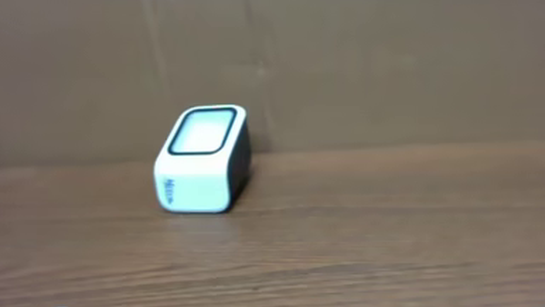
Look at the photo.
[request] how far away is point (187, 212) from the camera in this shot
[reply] ~535 mm
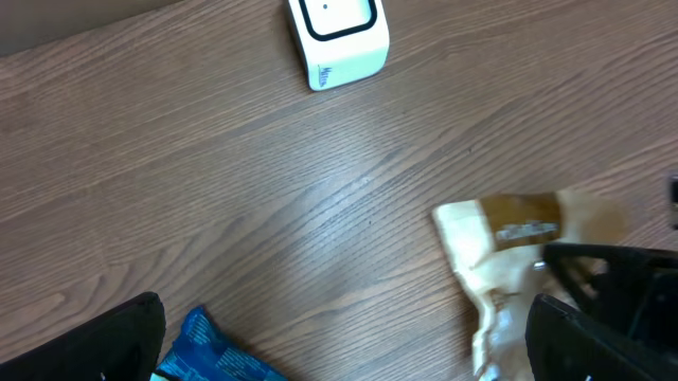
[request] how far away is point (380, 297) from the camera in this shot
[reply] ~366 mm
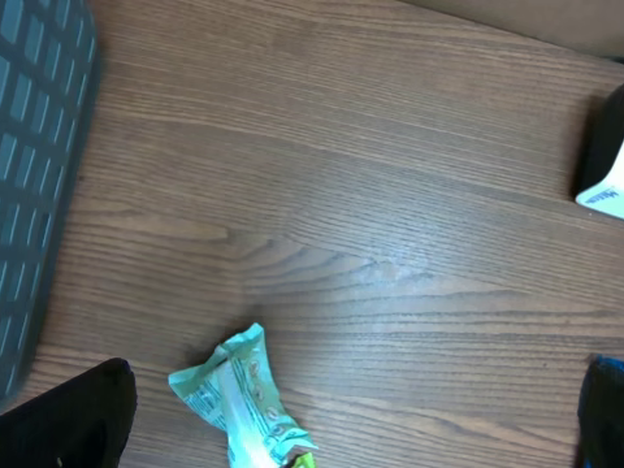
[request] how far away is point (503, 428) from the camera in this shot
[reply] ~365 mm
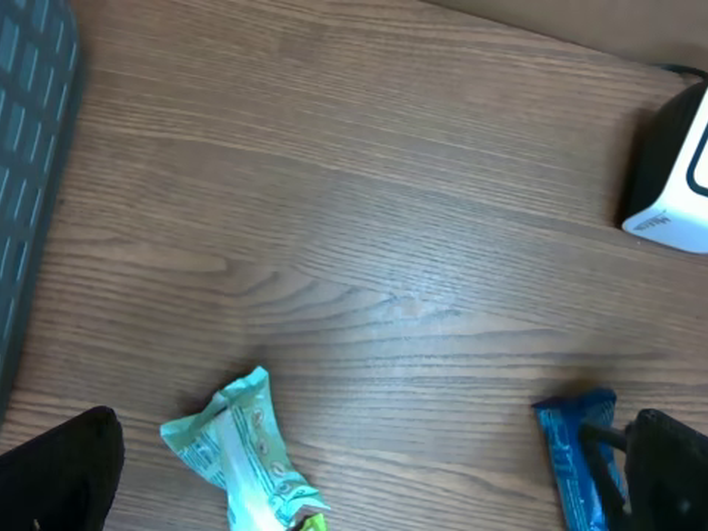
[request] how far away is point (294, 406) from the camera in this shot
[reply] ~364 mm
